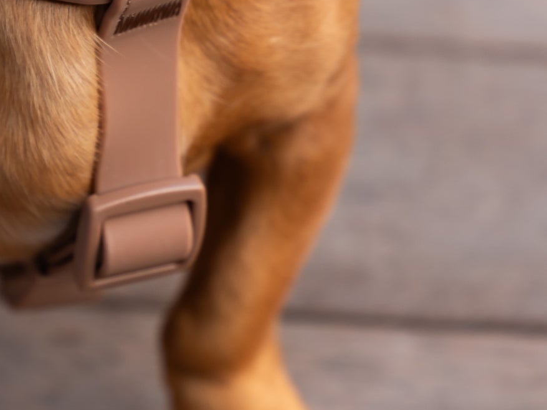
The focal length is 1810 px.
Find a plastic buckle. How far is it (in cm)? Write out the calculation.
Pixel: (136, 209)
Opposite edges: (75, 264), (205, 190)
Span in the image = sqrt((205 - 75)^2 + (264 - 190)^2) = 150 px
Physical span: about 3.9 cm
Depth = focal length * physical span / span in the image = 1810 * 3.9 / 150 = 47.1 cm
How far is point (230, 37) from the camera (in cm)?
46.0
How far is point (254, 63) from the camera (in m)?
0.463
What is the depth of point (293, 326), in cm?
62.3
